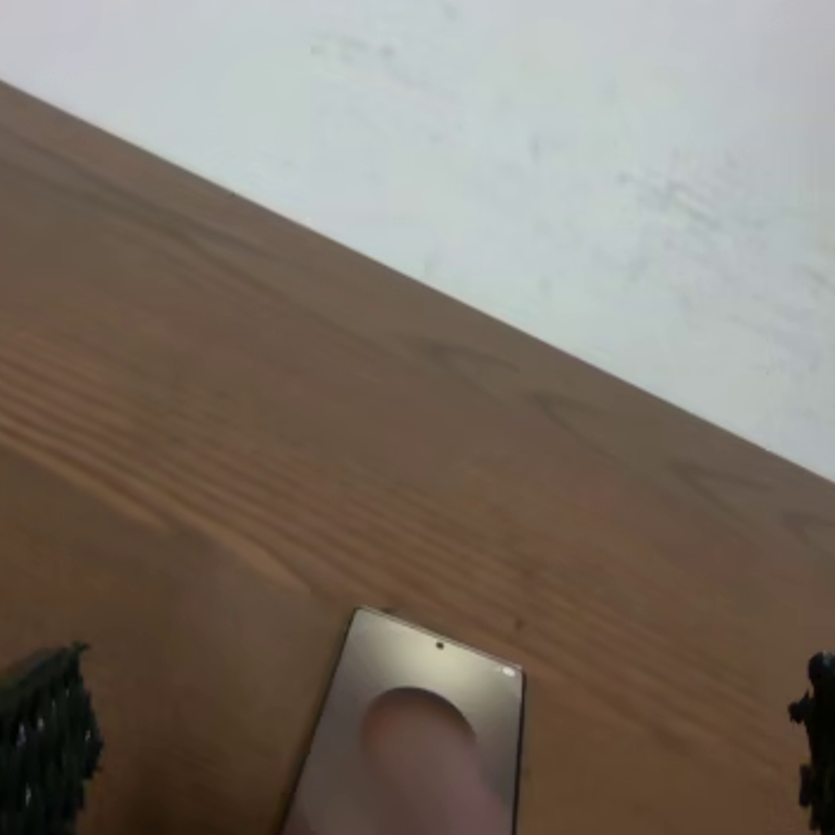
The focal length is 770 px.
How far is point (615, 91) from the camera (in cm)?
53.1
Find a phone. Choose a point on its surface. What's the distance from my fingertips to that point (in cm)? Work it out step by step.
Where the fingertips would meet: pixel (461, 695), depth ≈ 9.5 cm
Phone: pixel (406, 786), depth ≈ 26.7 cm
Ahead = object depth - fingertip depth = 26.7 - 9.5 = 17.2 cm
Right of the fingertips ≈ -2.1 cm
Down from the fingertips ≈ 9.3 cm
Straight-line distance = √(ahead² + right² + down²) = √(17.2² + (-2.1)² + 9.3²) = 19.7 cm
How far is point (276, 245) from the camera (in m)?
0.56
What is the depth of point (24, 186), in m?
0.47
